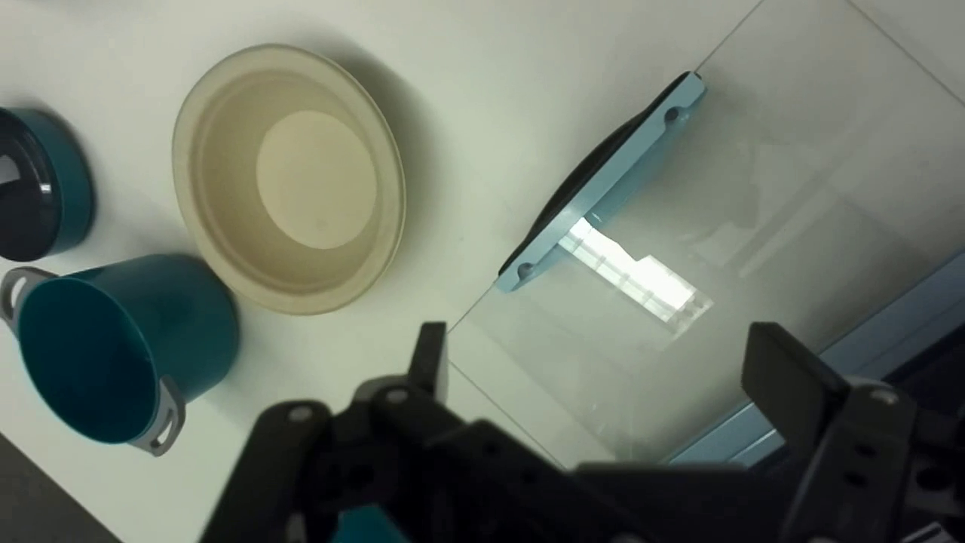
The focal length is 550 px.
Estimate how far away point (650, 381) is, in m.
0.329
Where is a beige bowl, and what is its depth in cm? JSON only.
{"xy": [291, 181], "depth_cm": 36.6}
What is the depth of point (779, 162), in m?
0.278
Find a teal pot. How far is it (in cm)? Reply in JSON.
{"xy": [113, 347], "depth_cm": 41.9}
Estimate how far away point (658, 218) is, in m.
0.303
